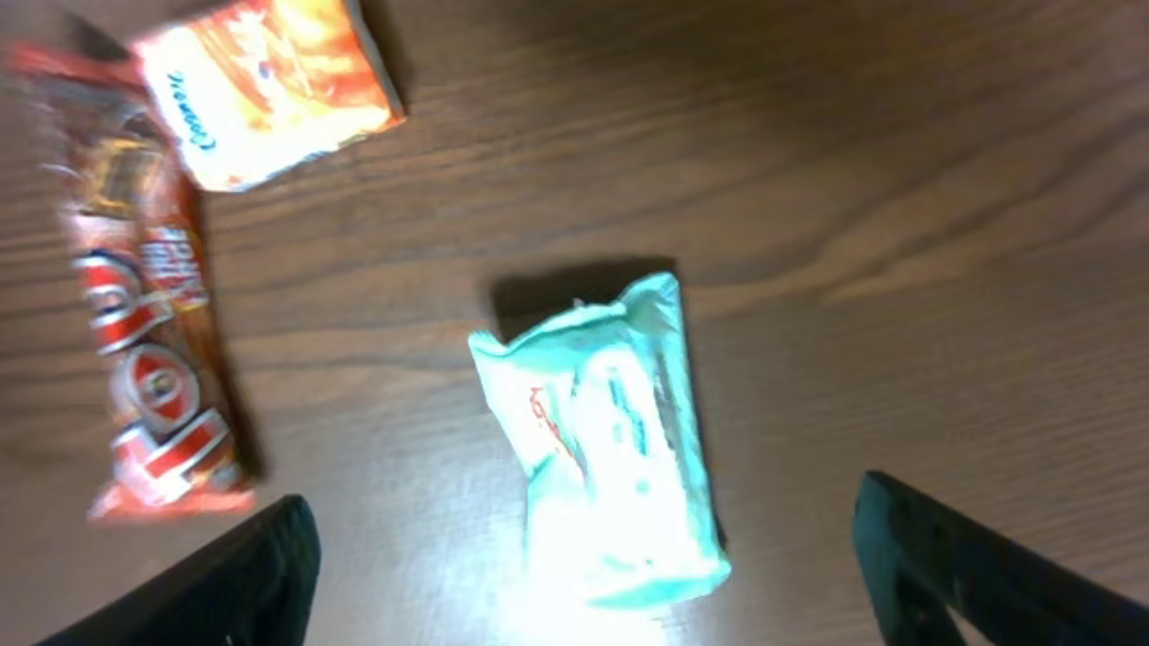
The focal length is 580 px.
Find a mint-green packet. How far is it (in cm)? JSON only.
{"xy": [587, 379], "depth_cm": 19.6}
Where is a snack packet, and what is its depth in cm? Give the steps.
Location: (130, 218)
Edge pixels: (96, 61), (173, 513)
Span in pixels = √((173 − 96)² + (513 − 61)²) = 459 px
True span ≈ 16.9 cm
Distance from the camera = focal length × true span / span in pixels = 580 × 16.9 / 459 = 21.4 cm
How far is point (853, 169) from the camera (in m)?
0.223
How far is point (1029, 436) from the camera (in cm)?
23.6
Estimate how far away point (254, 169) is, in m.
0.204
